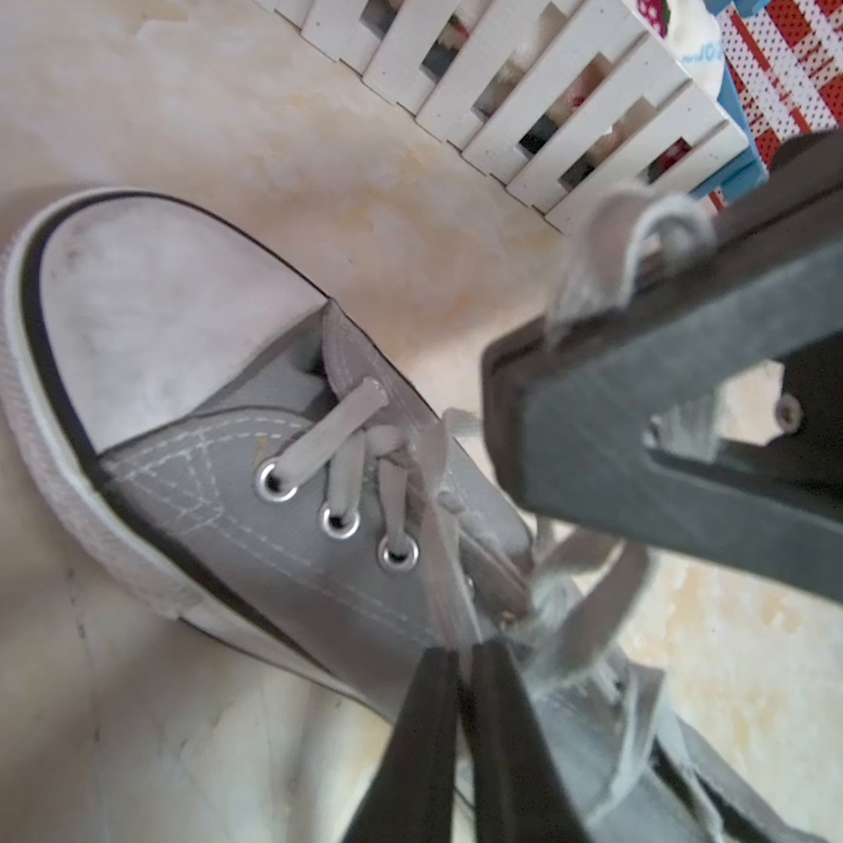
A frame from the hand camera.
Query: Right or left: which way to slide the gripper toward the grey sneaker @ 245,463?
A) right
B) left
Result: B) left
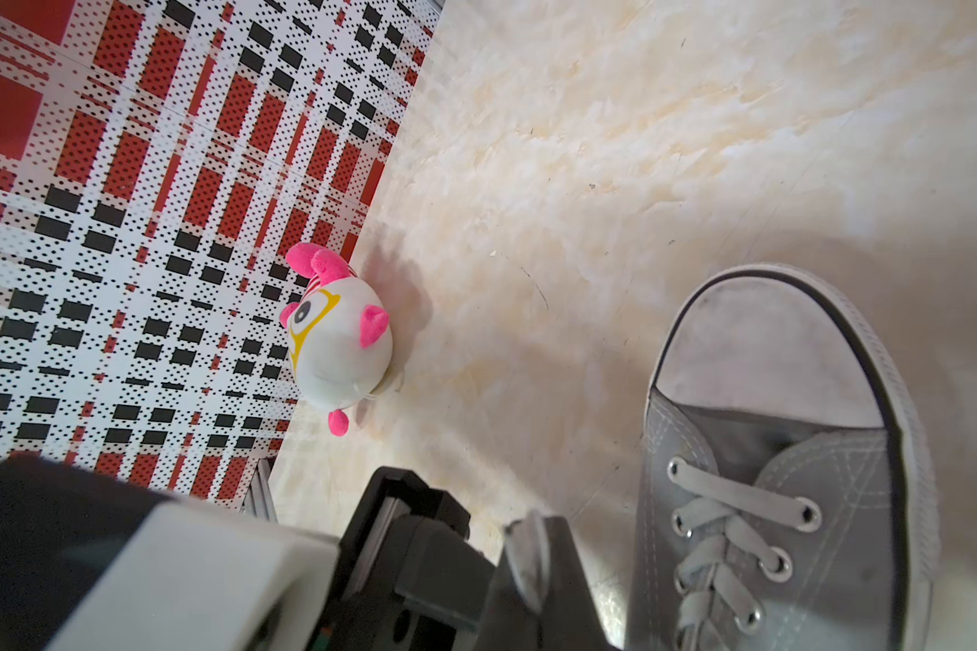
Query: Right or left: which way to slide the gripper toward the grey sneaker @ 788,546?
A) left
B) right
Result: B) right
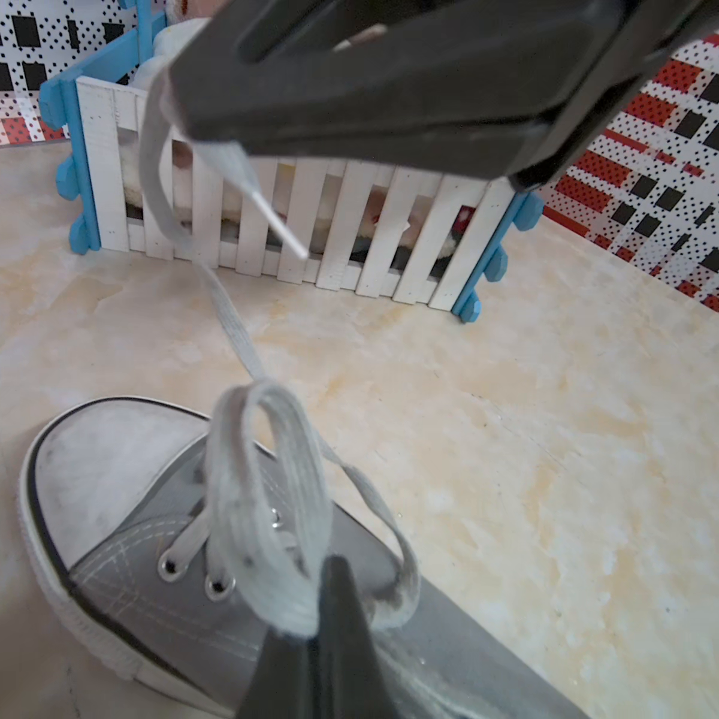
Query: Right or left: which way to slide the gripper toward the shoe @ 141,592?
A) left
B) right
Result: A) left
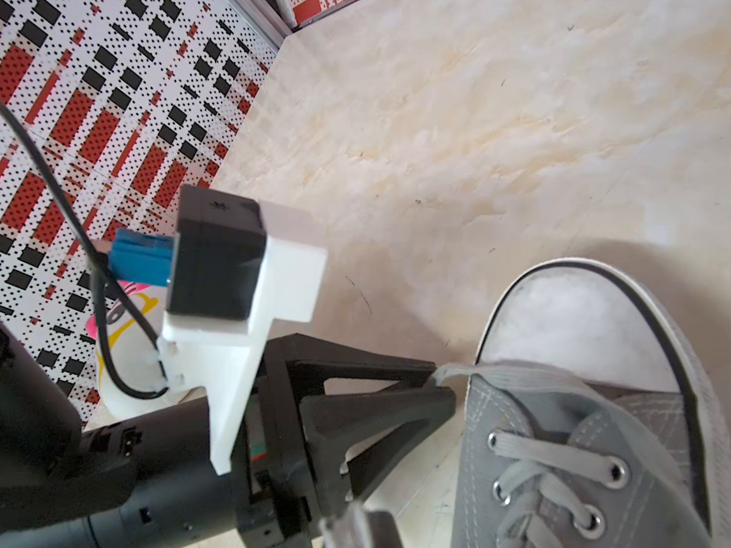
Query: Right or left: which way to slide the gripper toward the grey sneaker @ 597,497?
A) right
B) left
Result: A) right
